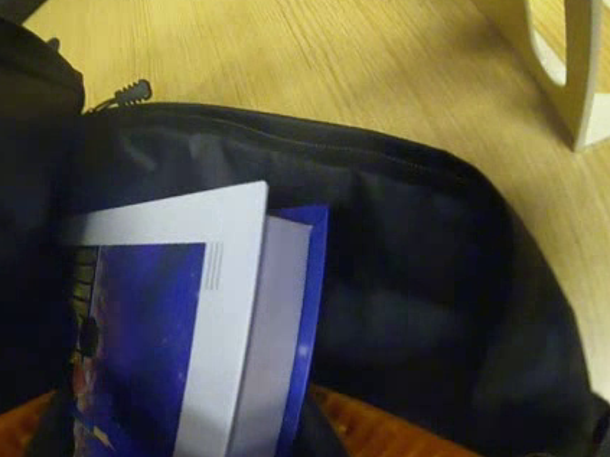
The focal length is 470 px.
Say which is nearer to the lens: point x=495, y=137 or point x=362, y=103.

point x=495, y=137

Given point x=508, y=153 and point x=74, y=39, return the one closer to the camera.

That's point x=508, y=153.

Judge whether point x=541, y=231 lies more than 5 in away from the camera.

Yes.

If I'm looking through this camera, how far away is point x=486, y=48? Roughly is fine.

Approximately 8 in.

